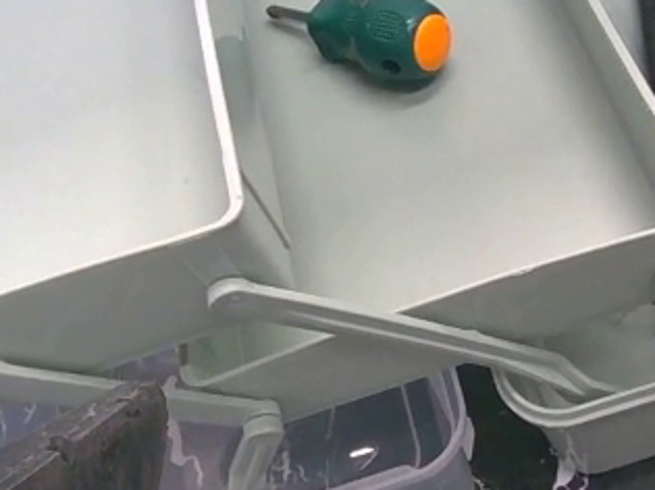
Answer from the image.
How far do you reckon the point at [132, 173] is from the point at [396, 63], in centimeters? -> 12 cm
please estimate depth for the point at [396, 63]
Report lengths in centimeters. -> 36 cm
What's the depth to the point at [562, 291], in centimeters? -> 27 cm
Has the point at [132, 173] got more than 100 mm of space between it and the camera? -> yes
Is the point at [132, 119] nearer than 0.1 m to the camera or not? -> no
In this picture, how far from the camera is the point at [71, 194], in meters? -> 0.30 m
